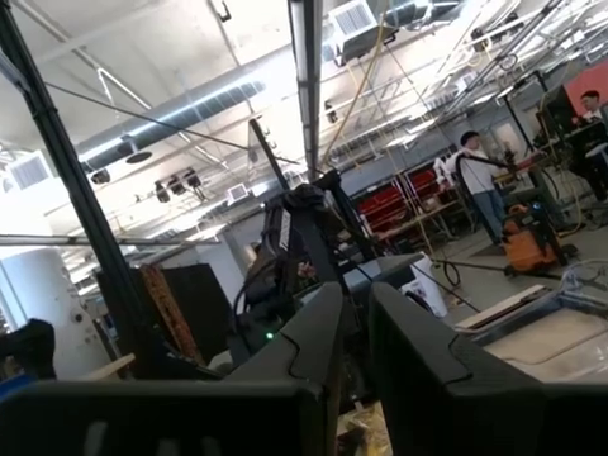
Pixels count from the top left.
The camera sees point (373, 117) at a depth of 5113 millimetres.
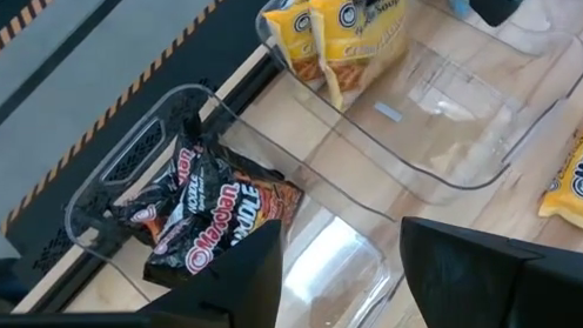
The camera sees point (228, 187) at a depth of 323 millimetres.
